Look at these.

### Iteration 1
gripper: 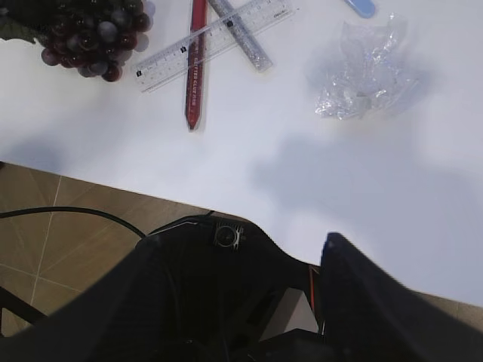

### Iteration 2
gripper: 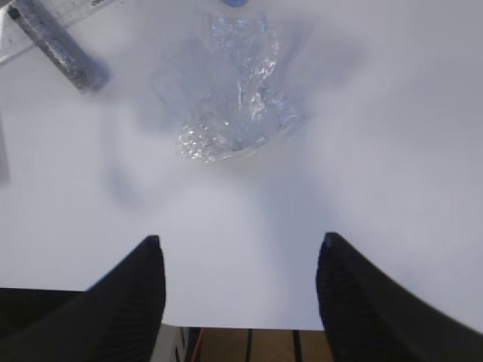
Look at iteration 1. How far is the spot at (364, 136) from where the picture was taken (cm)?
approximately 31.6 cm
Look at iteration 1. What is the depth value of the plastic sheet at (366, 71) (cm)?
approximately 28.9 cm
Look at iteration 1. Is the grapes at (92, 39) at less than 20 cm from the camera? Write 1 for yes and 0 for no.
0
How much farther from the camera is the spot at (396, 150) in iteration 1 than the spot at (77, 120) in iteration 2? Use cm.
7.6 cm
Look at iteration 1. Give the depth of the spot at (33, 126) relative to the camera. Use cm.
approximately 40.7 cm
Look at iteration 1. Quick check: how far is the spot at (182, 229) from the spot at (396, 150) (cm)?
approximately 81.7 cm
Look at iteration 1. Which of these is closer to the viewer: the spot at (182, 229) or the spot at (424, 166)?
the spot at (424, 166)
